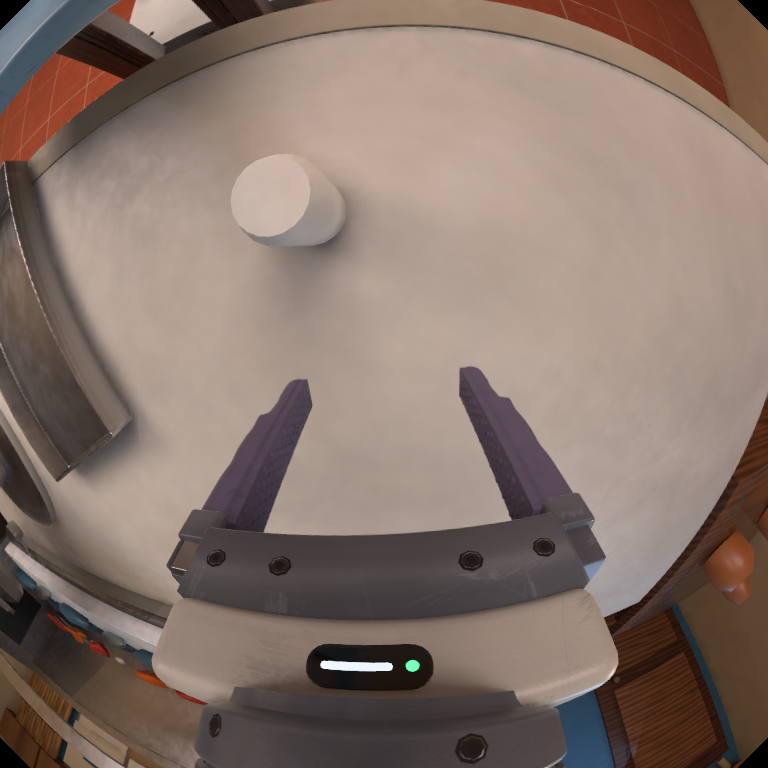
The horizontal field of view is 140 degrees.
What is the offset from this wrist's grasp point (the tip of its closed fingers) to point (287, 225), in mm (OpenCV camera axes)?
(-61, -102, 8)

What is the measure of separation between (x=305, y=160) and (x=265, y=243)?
0.065 meters

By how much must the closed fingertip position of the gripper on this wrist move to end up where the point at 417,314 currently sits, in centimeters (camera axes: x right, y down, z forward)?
(3.6, -7.6, 16.4)

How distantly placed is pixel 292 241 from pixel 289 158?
5.9 centimetres

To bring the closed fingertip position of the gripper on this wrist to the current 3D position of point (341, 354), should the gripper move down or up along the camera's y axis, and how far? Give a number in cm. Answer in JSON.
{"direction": "up", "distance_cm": 3.5}

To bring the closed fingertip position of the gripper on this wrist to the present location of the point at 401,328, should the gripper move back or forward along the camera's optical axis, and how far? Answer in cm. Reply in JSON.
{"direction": "forward", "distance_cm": 17.0}

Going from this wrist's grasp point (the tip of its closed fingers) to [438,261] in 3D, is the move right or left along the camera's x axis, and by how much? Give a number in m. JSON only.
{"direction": "right", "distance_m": 0.057}

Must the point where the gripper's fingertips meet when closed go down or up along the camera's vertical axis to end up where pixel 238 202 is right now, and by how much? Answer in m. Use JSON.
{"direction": "up", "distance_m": 0.121}

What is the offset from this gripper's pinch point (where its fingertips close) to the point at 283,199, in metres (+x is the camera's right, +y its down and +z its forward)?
(-0.064, -0.119, 0.001)

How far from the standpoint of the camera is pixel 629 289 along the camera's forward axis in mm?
308

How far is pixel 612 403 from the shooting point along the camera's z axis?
379 mm

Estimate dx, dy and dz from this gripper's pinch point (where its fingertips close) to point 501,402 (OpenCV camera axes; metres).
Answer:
(0.048, 0.006, -0.045)

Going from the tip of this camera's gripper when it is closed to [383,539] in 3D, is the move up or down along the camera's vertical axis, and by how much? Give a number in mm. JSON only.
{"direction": "down", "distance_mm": 30}

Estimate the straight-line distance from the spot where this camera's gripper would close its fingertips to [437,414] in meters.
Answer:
0.229

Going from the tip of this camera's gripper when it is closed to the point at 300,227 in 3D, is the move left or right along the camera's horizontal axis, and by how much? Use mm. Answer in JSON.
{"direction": "left", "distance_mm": 55}

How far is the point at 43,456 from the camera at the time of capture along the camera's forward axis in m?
0.393

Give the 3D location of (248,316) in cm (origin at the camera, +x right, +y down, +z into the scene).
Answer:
(-15.5, -7.7, 33.1)

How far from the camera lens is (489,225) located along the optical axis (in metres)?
0.289

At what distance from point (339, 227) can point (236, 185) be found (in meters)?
0.133

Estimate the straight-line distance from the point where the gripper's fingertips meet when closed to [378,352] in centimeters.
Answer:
18.6
